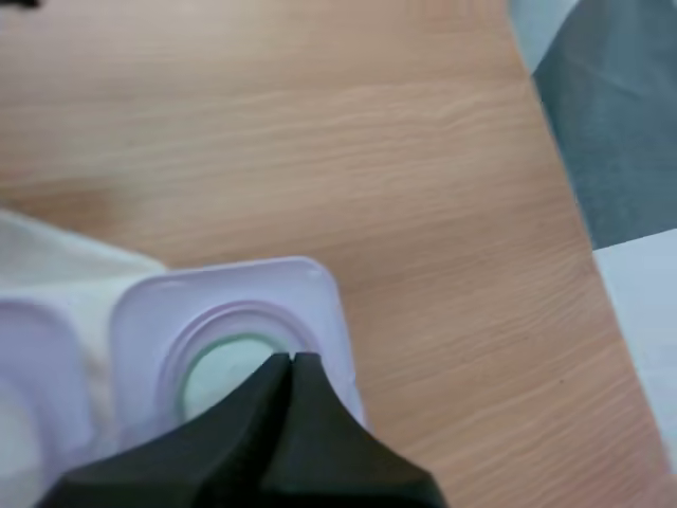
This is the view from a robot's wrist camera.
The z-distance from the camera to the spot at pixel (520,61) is 0.281 m.
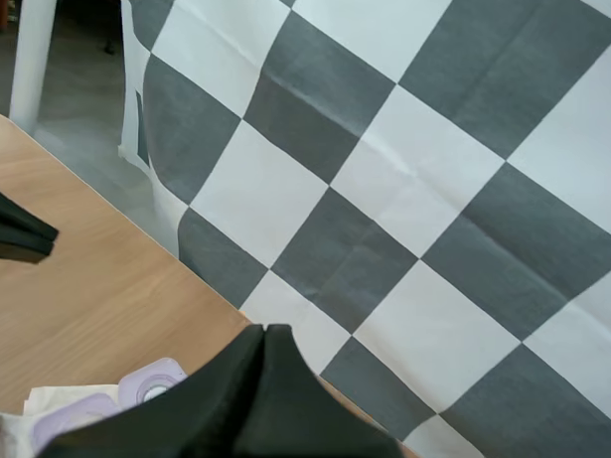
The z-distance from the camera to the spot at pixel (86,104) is 1.900 m.
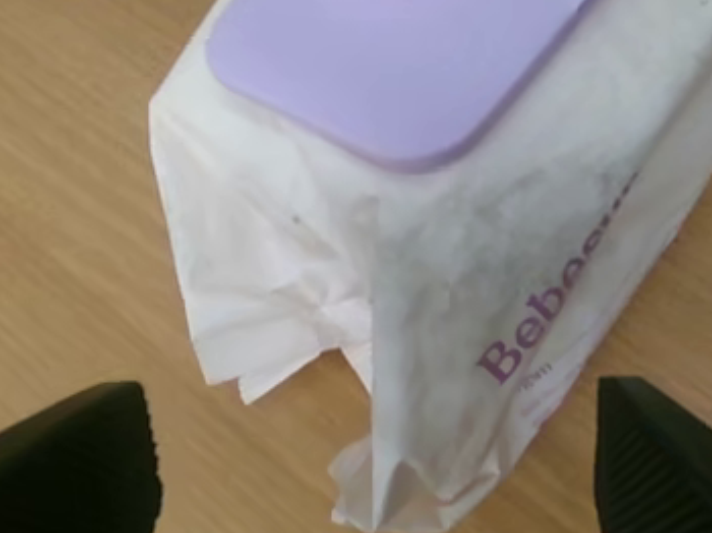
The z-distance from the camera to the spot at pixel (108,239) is 0.259 m.
